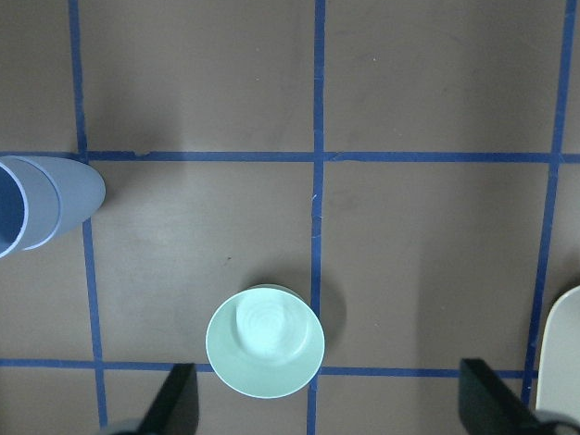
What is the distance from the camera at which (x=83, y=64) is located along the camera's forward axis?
0.432 meters

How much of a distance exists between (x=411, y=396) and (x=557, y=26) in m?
0.408

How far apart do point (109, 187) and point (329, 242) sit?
238mm

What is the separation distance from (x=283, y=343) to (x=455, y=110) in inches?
11.95

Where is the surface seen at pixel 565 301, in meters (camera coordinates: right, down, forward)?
(0.284, 0.087, 0.441)

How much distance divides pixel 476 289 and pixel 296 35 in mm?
319

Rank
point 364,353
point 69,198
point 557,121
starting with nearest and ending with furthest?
1. point 69,198
2. point 557,121
3. point 364,353

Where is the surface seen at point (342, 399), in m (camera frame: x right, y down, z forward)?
(0.059, 0.206, 0.487)

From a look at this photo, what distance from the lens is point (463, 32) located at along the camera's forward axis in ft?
1.342

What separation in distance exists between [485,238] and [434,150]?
0.353 feet

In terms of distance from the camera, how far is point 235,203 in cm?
45.1

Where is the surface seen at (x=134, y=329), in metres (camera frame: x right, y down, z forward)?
(-0.173, 0.125, 0.483)

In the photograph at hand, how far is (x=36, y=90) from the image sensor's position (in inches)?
17.26

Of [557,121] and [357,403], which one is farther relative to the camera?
[357,403]

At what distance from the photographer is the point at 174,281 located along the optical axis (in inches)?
18.51

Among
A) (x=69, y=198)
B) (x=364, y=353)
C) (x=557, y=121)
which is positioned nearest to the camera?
(x=69, y=198)

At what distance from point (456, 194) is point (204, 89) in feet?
0.906

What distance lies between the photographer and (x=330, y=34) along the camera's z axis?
415 millimetres

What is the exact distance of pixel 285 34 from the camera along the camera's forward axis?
1.368 feet

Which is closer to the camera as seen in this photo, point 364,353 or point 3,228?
point 3,228

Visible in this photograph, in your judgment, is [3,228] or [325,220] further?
[325,220]

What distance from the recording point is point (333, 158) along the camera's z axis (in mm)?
437

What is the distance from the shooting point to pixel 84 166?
16.94 inches
